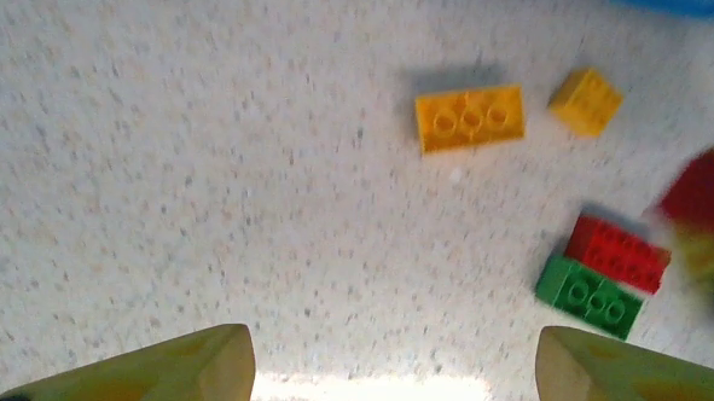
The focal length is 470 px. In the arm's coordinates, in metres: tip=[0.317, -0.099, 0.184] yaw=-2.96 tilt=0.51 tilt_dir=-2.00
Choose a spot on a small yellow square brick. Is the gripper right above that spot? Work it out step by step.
Small yellow square brick: at (586, 100)
Going straight down, the gripper lands at: (297, 221)
Error right in the picture ≈ 0.170 m
Error up in the picture ≈ 0.071 m
Picture right, in the arm's axes = (cos(yaw), sin(yaw)) = (cos(-2.96), sin(-2.96)) = (-0.984, -0.181)
Picture up, in the arm's axes = (-sin(yaw), cos(yaw)) = (0.181, -0.984)
Move = error right × picture right + error up × picture up = 0.170 × (-0.984, -0.181) + 0.071 × (0.181, -0.984) = (-0.154, -0.101) m
Goal = tip + move = (0.317, -0.099) + (-0.154, -0.101) = (0.163, -0.200) m
Distance to move = √((-0.154)² + (-0.101)²) = 0.184 m
Lined up (within 0.02 m)? 0.184 ≥ 0.02, so no
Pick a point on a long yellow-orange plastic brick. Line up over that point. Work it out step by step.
Long yellow-orange plastic brick: at (469, 115)
Going straight down, the gripper lands at: (297, 221)
Error right in the picture ≈ 0.092 m
Error up in the picture ≈ 0.060 m
Picture right, in the arm's axes = (cos(yaw), sin(yaw)) = (cos(-2.96), sin(-2.96)) = (-0.984, -0.181)
Picture up, in the arm's axes = (-sin(yaw), cos(yaw)) = (0.181, -0.984)
Move = error right × picture right + error up × picture up = 0.092 × (-0.984, -0.181) + 0.060 × (0.181, -0.984) = (-0.080, -0.076) m
Goal = tip + move = (0.317, -0.099) + (-0.080, -0.076) = (0.237, -0.175) m
Distance to move = √((-0.080)² + (-0.076)²) = 0.110 m
Lined up to begin with (within 0.02 m)? 0.110 ≥ 0.02, so no
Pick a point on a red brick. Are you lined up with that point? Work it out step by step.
Red brick: at (619, 251)
Going straight down, the gripper lands at: (297, 221)
Error right in the picture ≈ 0.198 m
Error up in the picture ≈ -0.024 m
Picture right, in the arm's axes = (cos(yaw), sin(yaw)) = (cos(-2.96), sin(-2.96)) = (-0.984, -0.181)
Picture up, in the arm's axes = (-sin(yaw), cos(yaw)) = (0.181, -0.984)
Move = error right × picture right + error up × picture up = 0.198 × (-0.984, -0.181) + (-0.024) × (0.181, -0.984) = (-0.199, -0.012) m
Goal = tip + move = (0.317, -0.099) + (-0.199, -0.012) = (0.118, -0.111) m
Distance to move = √((-0.199)² + (-0.012)²) = 0.199 m
Lined up (within 0.02 m)? 0.199 ≥ 0.02, so no
